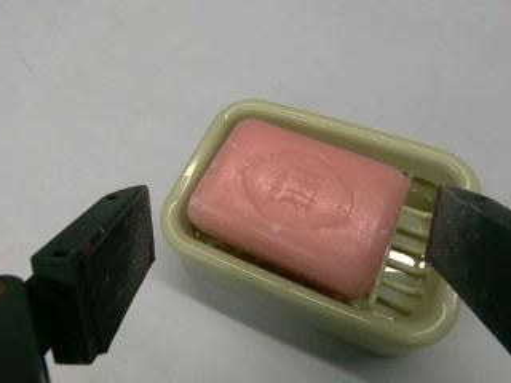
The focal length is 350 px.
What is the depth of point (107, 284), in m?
0.072
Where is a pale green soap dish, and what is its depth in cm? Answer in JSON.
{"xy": [243, 270], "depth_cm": 13.4}
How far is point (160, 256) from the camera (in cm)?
17.5
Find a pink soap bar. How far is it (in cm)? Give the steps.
Pixel: (299, 200)
Edges: (206, 171), (389, 240)
Apparent size = sqrt((389 - 206)^2 + (240 - 171)^2) = 196 px
Physical size: about 7.5 cm
Distance = focal length * physical size / apparent size = 350 * 7.5 / 196 = 13.4 cm
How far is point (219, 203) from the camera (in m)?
0.135
